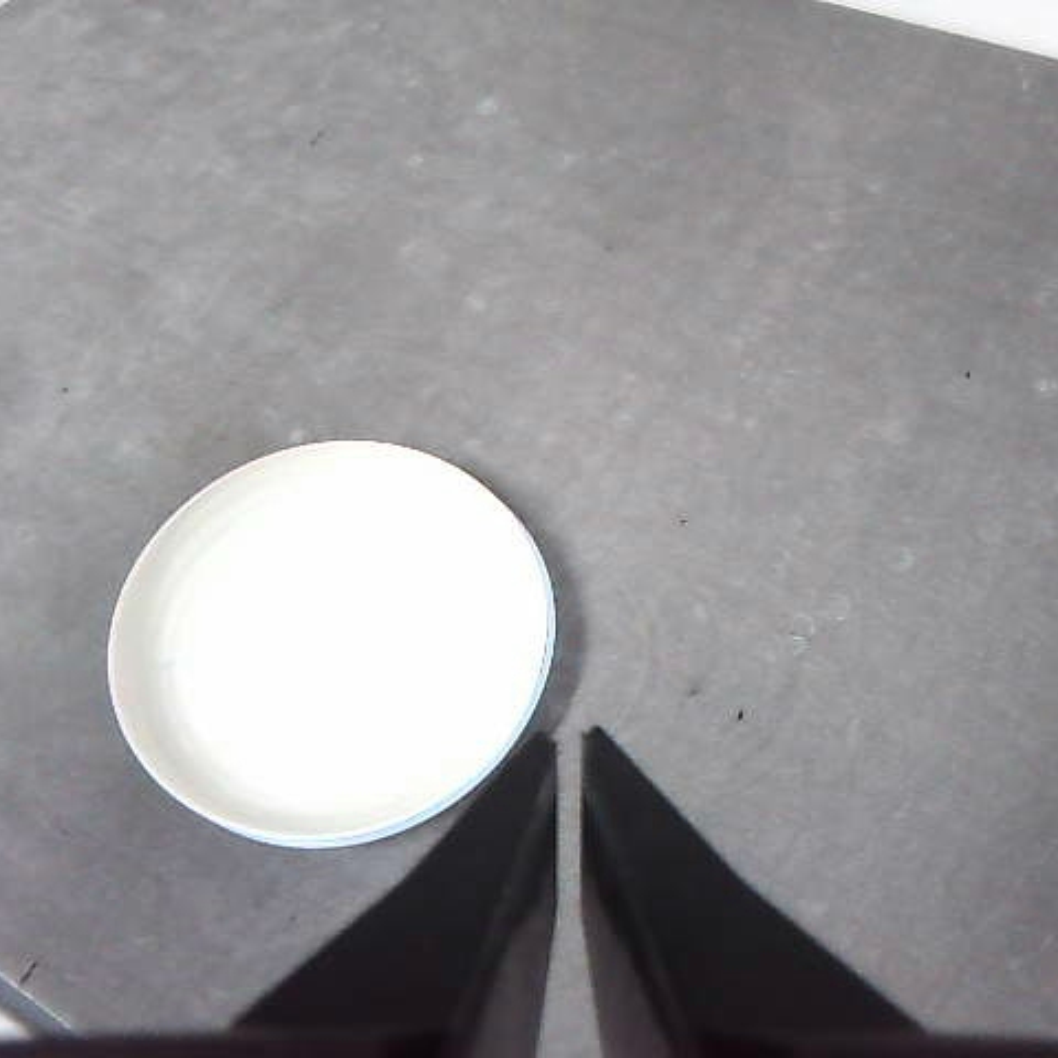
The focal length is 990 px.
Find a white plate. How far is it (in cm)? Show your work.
Position in the image: (333, 627)
Endpoints: (177, 798), (485, 489)
Apparent span = √((485 - 177)² + (798 - 489)²) = 436 px
True span ≈ 20.2 cm
Depth = focal length · true span / apparent span = 990 · 20.2 / 436 = 45.9 cm
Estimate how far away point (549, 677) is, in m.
0.479
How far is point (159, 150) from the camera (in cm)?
69.9
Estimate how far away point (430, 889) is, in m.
0.084
